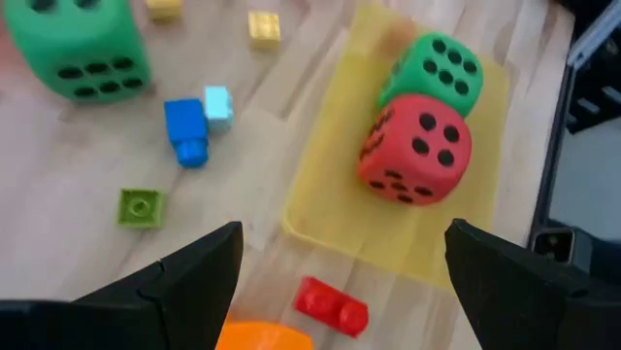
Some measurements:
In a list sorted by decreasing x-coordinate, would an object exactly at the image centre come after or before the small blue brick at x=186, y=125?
Before.
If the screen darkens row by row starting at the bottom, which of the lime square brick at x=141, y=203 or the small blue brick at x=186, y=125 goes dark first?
The lime square brick.
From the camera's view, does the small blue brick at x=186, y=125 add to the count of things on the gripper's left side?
Yes.
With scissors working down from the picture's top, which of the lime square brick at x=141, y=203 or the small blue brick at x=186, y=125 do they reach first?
The small blue brick.
